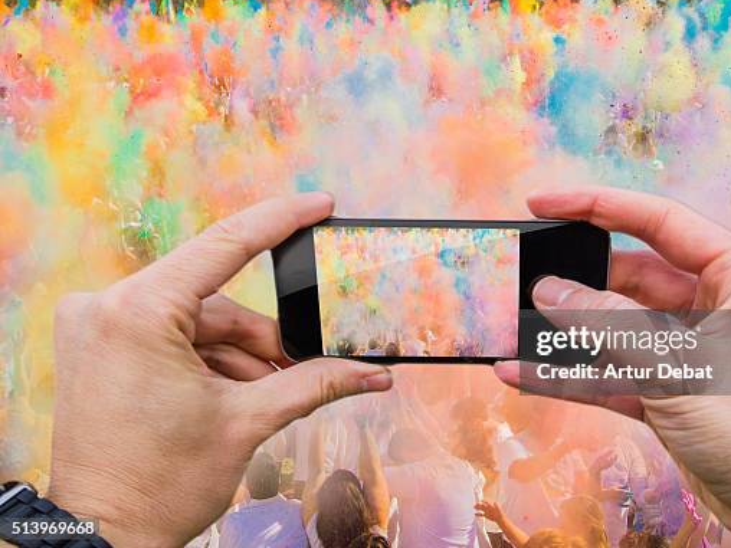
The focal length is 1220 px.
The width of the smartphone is 5.1 centimetres.
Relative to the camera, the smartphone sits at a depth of 45.4 centimetres.
